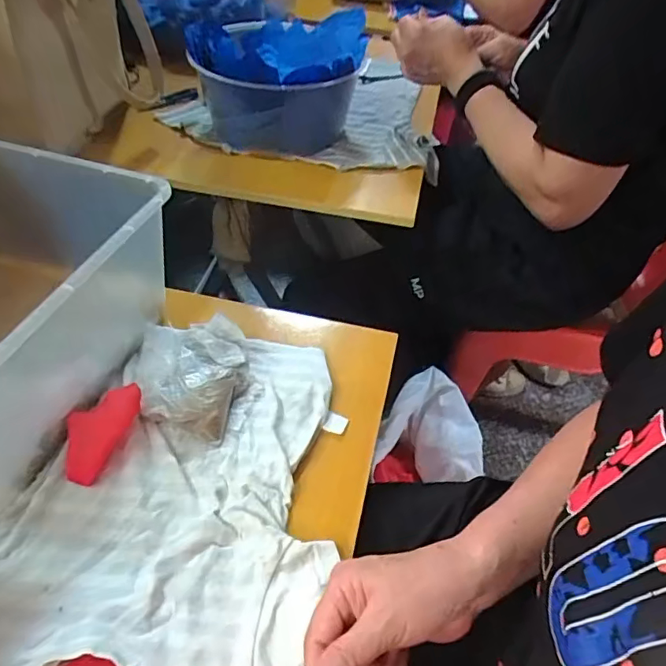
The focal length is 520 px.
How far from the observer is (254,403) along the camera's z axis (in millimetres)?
473

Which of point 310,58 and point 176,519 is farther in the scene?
point 310,58

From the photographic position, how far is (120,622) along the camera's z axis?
1.106ft

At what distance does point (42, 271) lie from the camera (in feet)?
1.987

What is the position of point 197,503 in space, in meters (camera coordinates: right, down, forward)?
(-0.109, 0.137, 0.409)

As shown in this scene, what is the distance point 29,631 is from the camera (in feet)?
1.113

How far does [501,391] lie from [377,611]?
89.1cm

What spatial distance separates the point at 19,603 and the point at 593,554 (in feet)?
1.215

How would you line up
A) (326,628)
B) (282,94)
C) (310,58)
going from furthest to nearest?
(310,58)
(282,94)
(326,628)

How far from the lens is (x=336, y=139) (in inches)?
29.13

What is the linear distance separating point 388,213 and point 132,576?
1.534 ft

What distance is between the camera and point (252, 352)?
522mm

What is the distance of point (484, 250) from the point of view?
2.483ft

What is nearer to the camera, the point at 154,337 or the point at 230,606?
the point at 230,606

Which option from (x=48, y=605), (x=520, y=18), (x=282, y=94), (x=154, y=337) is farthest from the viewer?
(x=520, y=18)

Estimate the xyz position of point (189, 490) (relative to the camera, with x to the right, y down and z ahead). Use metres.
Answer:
(-0.117, 0.129, 0.415)

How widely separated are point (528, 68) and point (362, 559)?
0.614m

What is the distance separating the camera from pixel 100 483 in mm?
417

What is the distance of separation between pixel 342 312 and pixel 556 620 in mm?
570

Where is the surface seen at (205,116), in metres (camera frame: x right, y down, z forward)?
(-0.187, -0.317, 0.769)

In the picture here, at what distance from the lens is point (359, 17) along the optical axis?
75.9 centimetres

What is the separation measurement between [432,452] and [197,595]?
572 millimetres

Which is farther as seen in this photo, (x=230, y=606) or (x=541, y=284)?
(x=541, y=284)
